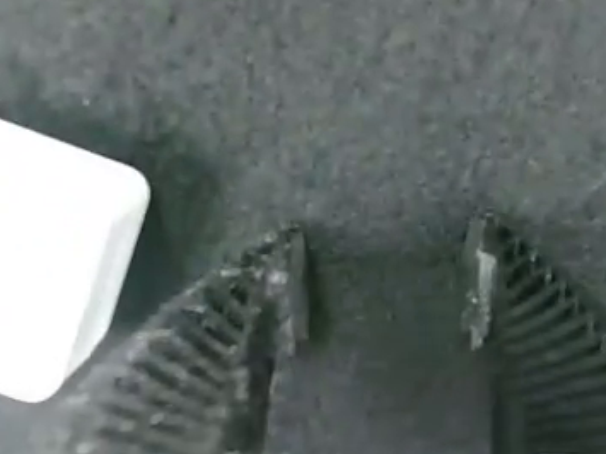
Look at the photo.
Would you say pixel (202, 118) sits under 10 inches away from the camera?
yes

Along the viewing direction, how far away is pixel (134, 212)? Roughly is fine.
It's roughly 5 inches from the lens.

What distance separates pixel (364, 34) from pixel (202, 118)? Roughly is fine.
They're about 1 inch apart.

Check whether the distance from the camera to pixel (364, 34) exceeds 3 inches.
yes

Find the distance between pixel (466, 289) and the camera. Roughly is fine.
5 inches or so.

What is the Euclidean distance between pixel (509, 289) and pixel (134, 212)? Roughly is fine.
Looks like 2 inches.

